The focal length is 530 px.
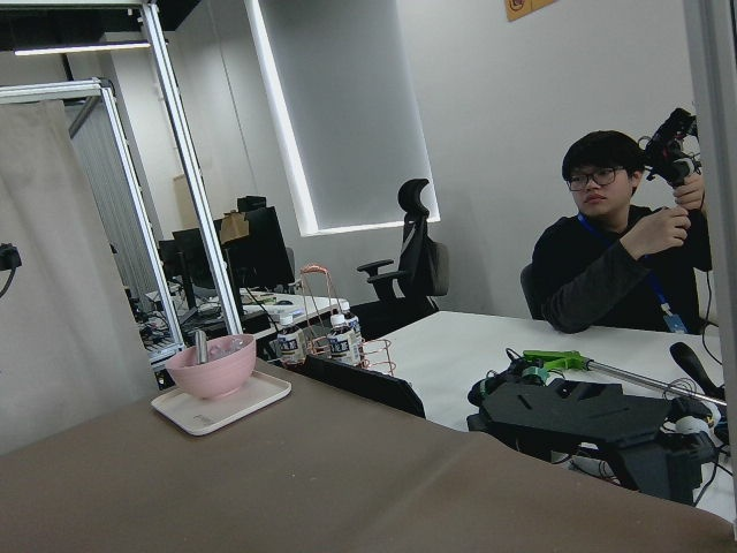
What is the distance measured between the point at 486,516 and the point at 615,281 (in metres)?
0.723

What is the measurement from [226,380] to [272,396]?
5.08 inches

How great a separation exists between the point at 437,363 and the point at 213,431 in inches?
23.17

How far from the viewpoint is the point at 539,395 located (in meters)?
0.787

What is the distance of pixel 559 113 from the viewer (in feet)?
8.431

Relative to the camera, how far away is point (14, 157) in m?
1.613

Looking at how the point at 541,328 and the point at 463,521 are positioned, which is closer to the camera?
the point at 463,521

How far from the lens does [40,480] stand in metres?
0.936

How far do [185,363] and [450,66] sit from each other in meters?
2.412

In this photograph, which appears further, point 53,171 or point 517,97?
point 517,97

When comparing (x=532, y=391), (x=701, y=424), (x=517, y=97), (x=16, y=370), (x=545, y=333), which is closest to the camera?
(x=701, y=424)

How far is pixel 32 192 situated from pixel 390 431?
1433 mm

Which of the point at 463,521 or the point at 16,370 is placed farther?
the point at 16,370

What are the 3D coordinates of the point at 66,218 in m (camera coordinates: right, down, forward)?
(-0.967, -0.180, 1.693)

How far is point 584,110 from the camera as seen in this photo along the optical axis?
2465 millimetres

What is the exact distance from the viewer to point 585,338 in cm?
128.4

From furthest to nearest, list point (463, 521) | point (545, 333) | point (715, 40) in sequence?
point (545, 333)
point (463, 521)
point (715, 40)

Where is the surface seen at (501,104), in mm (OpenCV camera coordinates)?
(692, -897, 2802)

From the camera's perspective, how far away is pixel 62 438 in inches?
44.27

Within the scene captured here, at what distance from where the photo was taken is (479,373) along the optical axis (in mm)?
1229

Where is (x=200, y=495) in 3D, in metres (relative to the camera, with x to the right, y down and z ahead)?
(-0.244, 0.319, 0.767)

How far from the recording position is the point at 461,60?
2.929 meters

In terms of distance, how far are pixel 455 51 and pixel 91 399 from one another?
2458mm
